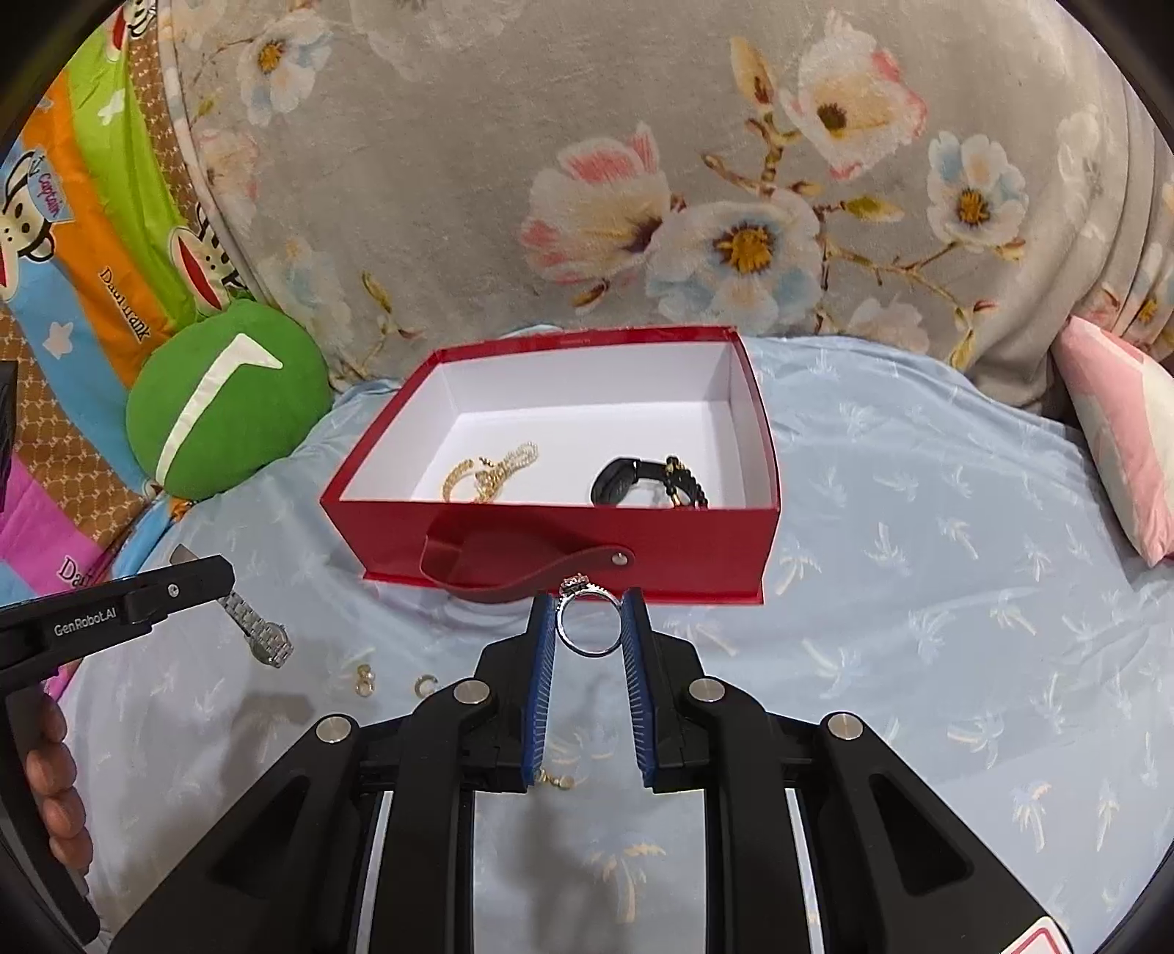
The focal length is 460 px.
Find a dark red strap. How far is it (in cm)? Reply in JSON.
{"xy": [532, 558], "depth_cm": 29.9}
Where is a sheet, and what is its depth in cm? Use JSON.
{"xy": [960, 591], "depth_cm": 26.6}
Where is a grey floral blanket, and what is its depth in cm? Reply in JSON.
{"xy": [682, 210], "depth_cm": 42.2}
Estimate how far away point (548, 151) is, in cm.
37.5
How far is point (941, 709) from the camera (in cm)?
20.2
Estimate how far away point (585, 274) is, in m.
0.50
